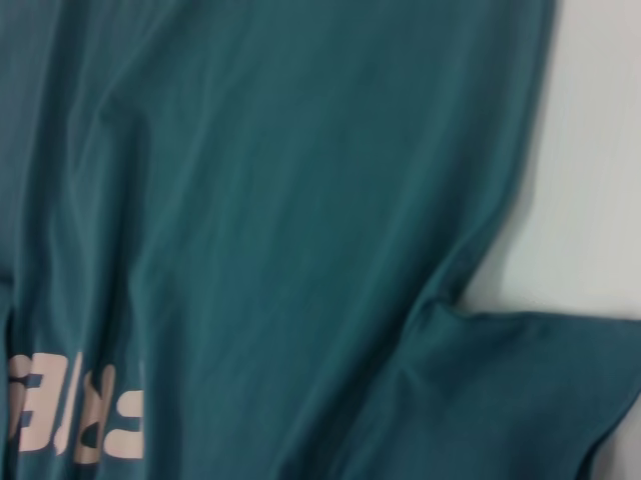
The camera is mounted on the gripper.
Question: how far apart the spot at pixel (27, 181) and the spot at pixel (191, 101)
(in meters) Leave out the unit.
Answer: 0.133

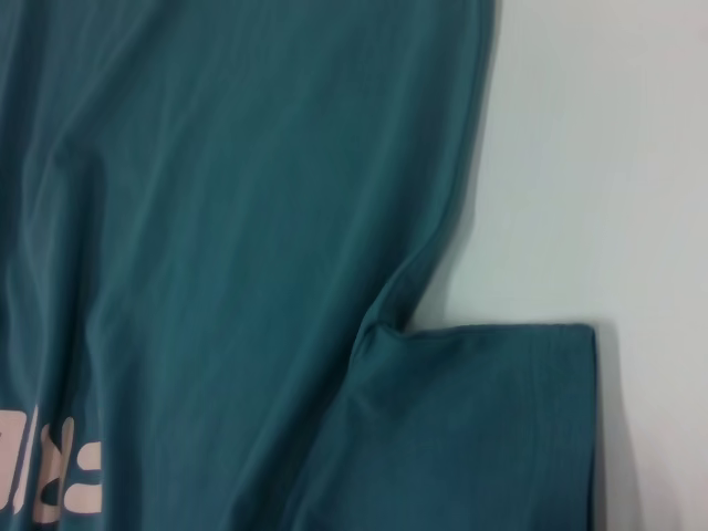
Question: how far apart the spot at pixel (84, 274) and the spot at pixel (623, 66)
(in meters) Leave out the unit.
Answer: 0.278

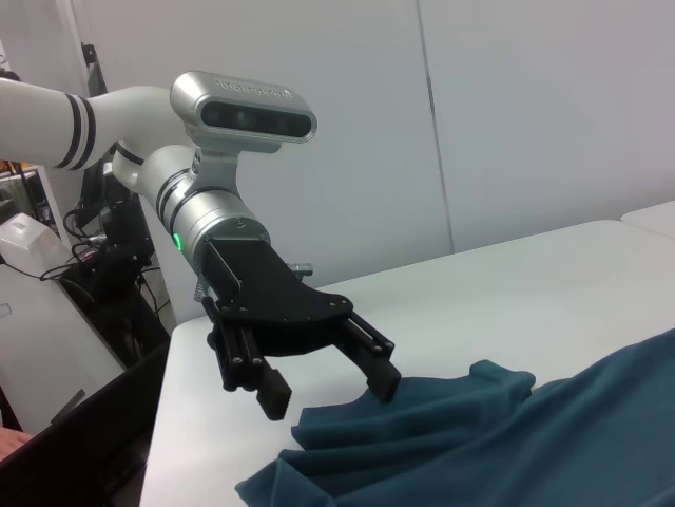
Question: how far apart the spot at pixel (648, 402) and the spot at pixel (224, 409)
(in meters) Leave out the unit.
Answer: 0.339

